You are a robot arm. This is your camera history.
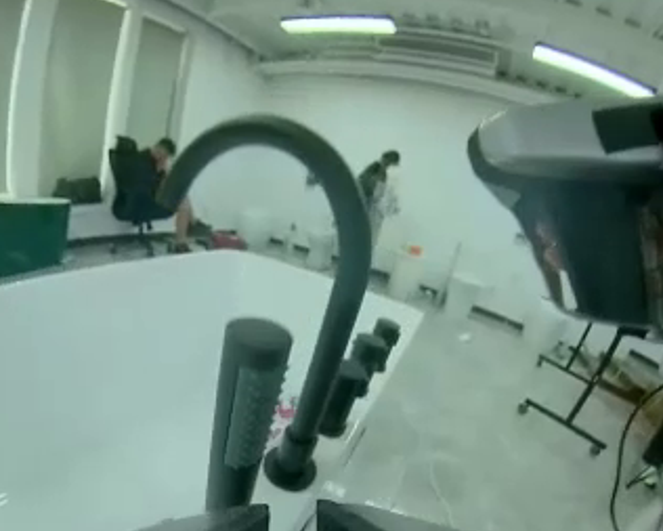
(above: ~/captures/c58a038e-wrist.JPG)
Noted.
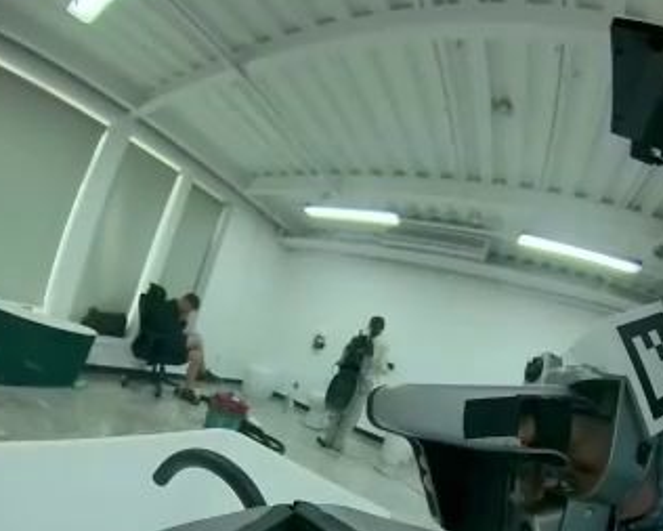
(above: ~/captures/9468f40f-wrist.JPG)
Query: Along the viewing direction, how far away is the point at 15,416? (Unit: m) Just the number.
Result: 1.24
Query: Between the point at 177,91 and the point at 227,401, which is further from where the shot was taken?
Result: point at 177,91
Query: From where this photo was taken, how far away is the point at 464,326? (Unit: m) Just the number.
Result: 4.02
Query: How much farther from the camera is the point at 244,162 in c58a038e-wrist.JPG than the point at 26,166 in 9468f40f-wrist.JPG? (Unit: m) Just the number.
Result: 2.48
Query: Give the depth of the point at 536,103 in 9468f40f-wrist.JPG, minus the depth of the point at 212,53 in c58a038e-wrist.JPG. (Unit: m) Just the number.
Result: -1.56
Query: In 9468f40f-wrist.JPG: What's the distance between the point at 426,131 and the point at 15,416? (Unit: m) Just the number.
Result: 3.82
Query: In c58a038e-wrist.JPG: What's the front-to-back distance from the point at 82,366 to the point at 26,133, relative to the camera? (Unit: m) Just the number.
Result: 1.52
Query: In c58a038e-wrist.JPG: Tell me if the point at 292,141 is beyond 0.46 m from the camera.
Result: no
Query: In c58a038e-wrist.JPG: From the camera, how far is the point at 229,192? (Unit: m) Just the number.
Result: 4.52
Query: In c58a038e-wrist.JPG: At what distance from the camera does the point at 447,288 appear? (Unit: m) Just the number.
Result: 3.76
